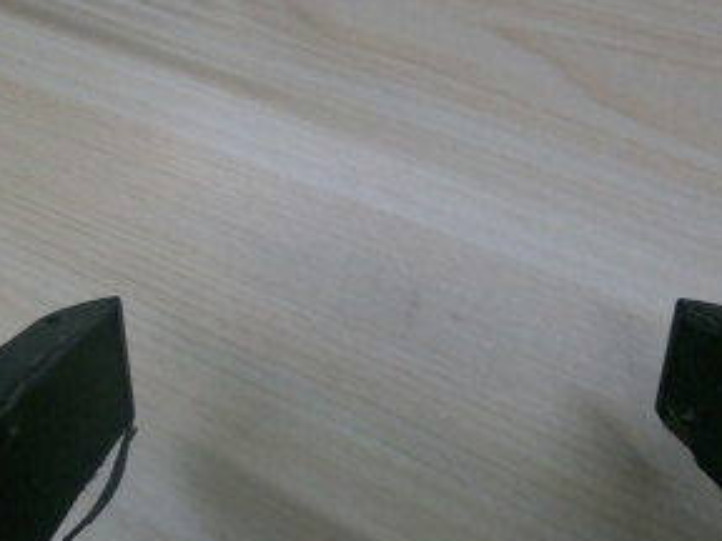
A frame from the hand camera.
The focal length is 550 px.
Of the spot at pixel (397, 36) and the spot at pixel (201, 459), the camera is farther from the spot at pixel (397, 36).
The camera is separated from the spot at pixel (645, 487) by 0.118 metres.
Comparing the spot at pixel (206, 144) and the spot at pixel (369, 321), the more distant object is the spot at pixel (206, 144).
The image puts the spot at pixel (151, 376) at a depth of 0.136 metres.
A straight line from the spot at pixel (206, 144) to the spot at pixel (201, 459) would be 0.094 metres long.
